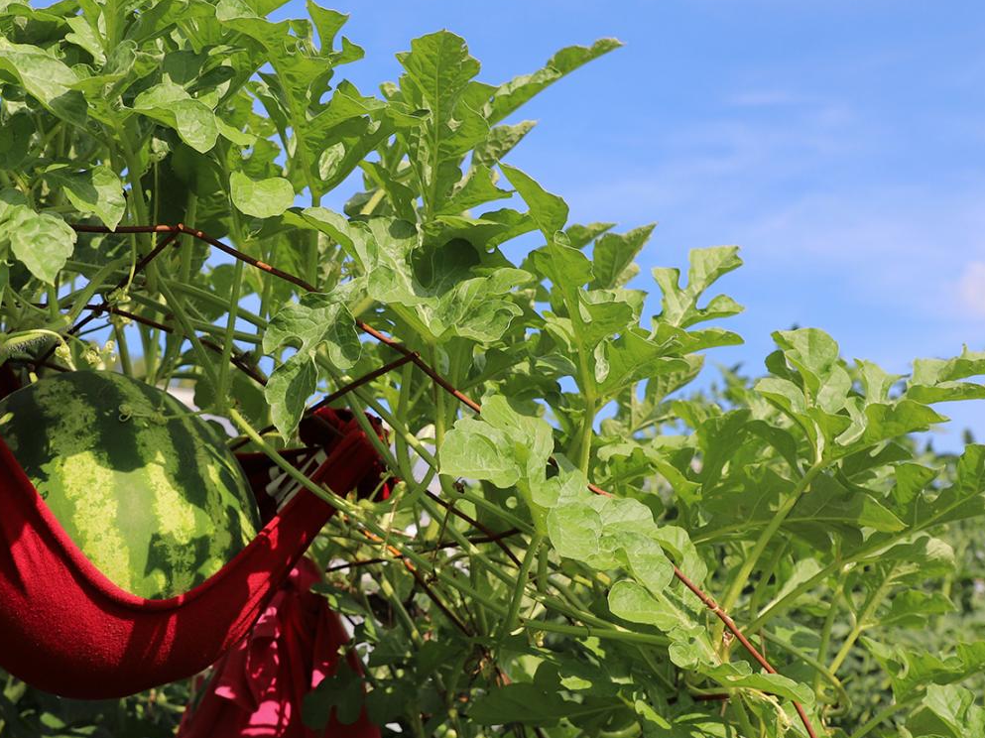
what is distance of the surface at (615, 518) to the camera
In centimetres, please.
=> 150
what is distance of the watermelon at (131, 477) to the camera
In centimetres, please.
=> 160
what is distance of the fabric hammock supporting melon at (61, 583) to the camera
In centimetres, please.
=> 156
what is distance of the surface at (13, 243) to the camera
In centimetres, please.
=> 137
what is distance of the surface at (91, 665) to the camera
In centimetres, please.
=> 159
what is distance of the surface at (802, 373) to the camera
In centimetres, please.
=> 164
